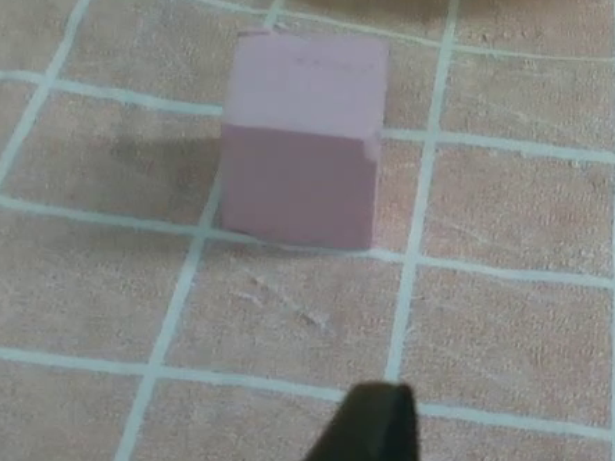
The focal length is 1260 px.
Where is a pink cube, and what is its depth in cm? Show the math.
Position in the image: (311, 78)
Endpoints: (291, 243), (311, 37)
Span in pixels = sqrt((311 - 291)^2 + (243 - 37)^2) = 207 px
Actual span ≈ 4.7 cm
Distance = focal length * actual span / span in pixels = 1260 * 4.7 / 207 = 28.6 cm
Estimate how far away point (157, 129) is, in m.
0.310
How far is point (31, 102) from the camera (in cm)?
31.3
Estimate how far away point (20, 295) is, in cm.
26.9
